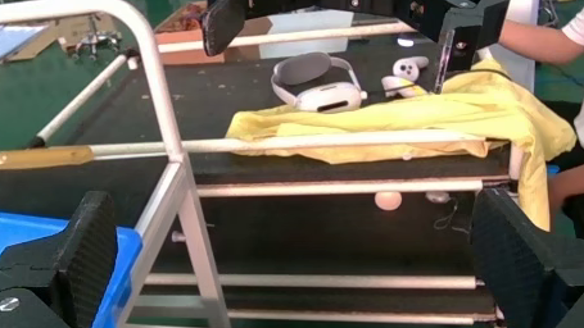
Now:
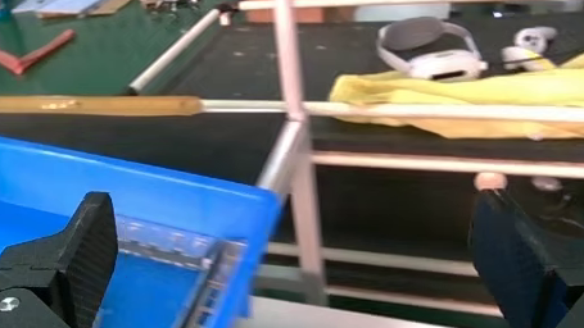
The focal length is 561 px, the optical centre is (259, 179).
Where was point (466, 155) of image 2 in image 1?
[350, 178]
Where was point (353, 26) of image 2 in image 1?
[254, 64]
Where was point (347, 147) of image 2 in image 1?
[244, 179]
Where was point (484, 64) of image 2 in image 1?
[364, 94]
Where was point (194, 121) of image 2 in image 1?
[85, 169]
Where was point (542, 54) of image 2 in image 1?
[415, 81]
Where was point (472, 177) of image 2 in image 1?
[370, 196]
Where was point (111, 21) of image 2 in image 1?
[31, 65]
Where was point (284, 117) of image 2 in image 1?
[167, 159]
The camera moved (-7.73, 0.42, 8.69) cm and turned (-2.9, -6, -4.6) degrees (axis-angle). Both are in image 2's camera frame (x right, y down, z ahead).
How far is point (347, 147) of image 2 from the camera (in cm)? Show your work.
Same point in image 1: (244, 179)
Lens distortion: small
Without the rotation = (244, 179) rotated by (2.9, 6, 4.6) degrees = (304, 152)
Disparity in x = 304 - 347 = -43 px
Pixels from centre = 304 - 259 = 45 px
Depth = (focal length · move right - pixels from centre · move ahead) / disparity = (561 · (-7.73) - 45 · 8.69) / (-43) = (-4336.53 - 391.05) / (-43) = -4727.58 / (-43) = 109.9 cm
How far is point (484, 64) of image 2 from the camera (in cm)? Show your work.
Same point in image 1: (364, 94)
Lens distortion: small
Without the rotation = (364, 94) rotated by (2.9, 6, 4.6) degrees = (435, 74)
Disparity in x = 435 - 484 = -49 px
Pixels from centre = 435 - 259 = 176 px
Depth = (focal length · move right - pixels from centre · move ahead) / disparity = (561 · (-7.73) - 176 · 8.69) / (-49) = (-4336.53 - 1529.44) / (-49) = -5865.97 / (-49) = 119.7 cm
